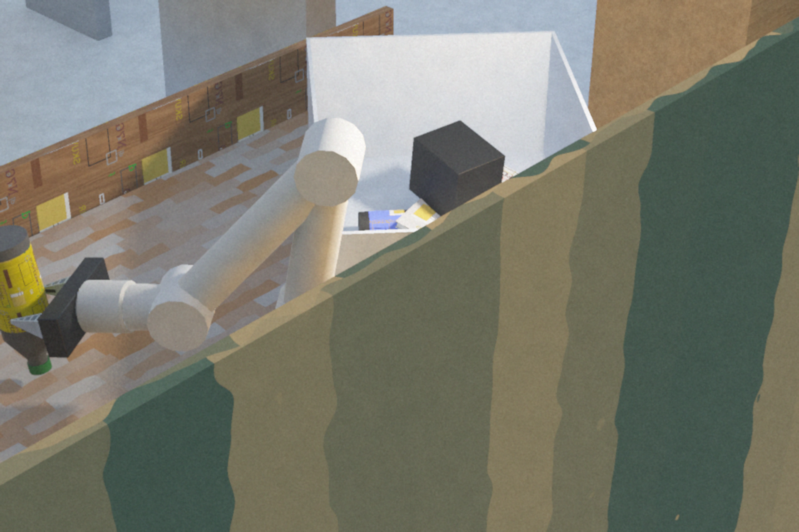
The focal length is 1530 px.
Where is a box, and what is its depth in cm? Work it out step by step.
Pixel: (453, 166)
Edge pixels: (409, 187), (488, 143)
Size in pixels = √((488 − 409)² + (187 − 143)²) = 90 px
Actual size ≈ 14.3 cm
Distance = focal length × actual size / size in pixels = 1530 × 14.3 / 90 = 243.1 cm
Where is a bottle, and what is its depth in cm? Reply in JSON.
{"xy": [22, 297], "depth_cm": 192.0}
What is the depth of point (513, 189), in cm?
141.9
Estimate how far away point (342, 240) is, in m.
1.938
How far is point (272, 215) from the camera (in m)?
1.814
